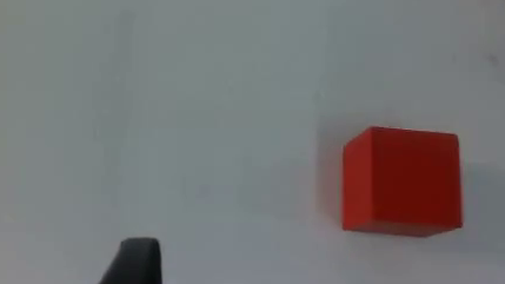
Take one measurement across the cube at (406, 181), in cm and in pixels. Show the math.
Actual span: about 6.7 cm
Edges: (340, 181), (460, 181)
Apparent span = 460 - 340 = 120 px
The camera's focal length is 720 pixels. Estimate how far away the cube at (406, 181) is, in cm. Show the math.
Distance from the camera = focal length * actual span / apparent span = 720 * 6.7 / 120 = 40.2 cm
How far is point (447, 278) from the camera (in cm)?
40.3
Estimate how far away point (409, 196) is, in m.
0.36
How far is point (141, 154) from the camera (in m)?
0.41
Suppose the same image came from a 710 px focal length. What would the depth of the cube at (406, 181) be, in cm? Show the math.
Distance from the camera = focal length * actual span / apparent span = 710 * 6.7 / 120 = 39.6 cm
